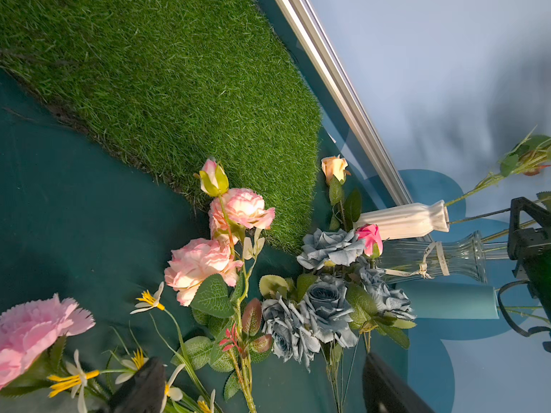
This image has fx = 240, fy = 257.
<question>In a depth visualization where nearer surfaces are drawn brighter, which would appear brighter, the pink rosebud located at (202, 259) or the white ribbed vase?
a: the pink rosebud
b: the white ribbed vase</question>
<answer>a: the pink rosebud</answer>
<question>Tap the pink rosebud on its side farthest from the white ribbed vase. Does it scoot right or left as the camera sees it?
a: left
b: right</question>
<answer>b: right</answer>
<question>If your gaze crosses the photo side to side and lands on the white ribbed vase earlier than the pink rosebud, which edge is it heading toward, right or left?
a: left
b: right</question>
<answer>a: left</answer>
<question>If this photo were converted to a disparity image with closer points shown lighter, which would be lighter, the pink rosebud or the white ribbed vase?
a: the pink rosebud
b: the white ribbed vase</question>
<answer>a: the pink rosebud</answer>
